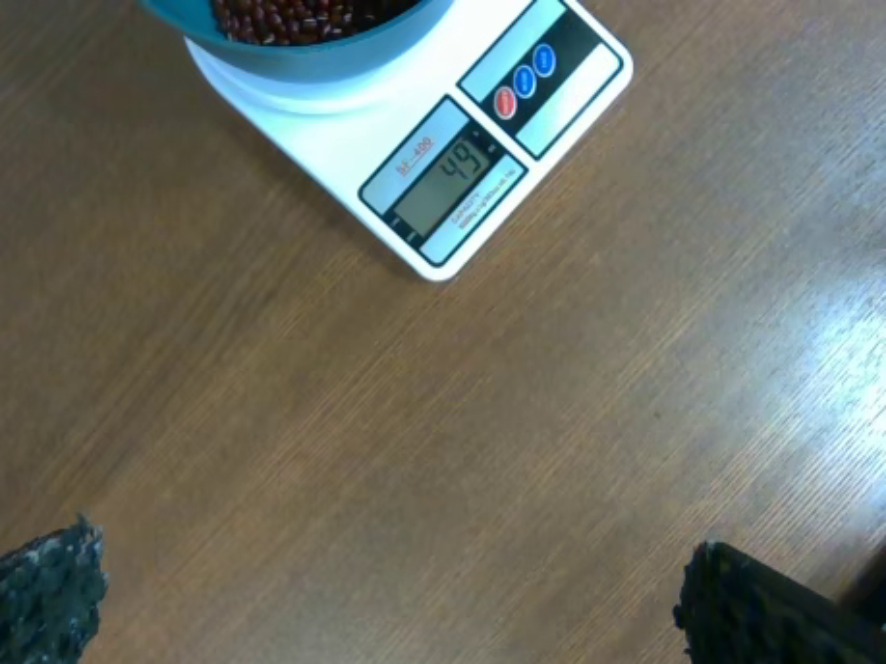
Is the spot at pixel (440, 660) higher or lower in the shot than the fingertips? The spot at pixel (440, 660) is lower in the shot.
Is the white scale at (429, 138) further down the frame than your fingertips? No.
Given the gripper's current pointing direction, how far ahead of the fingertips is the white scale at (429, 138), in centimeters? 25.2 centimeters along the approach axis.
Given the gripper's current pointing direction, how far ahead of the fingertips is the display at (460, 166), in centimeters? 24.7 centimeters along the approach axis.
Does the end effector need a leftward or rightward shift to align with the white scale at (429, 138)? It's right for the white scale at (429, 138).
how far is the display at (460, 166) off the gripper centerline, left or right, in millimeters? Maybe 28 millimeters right.
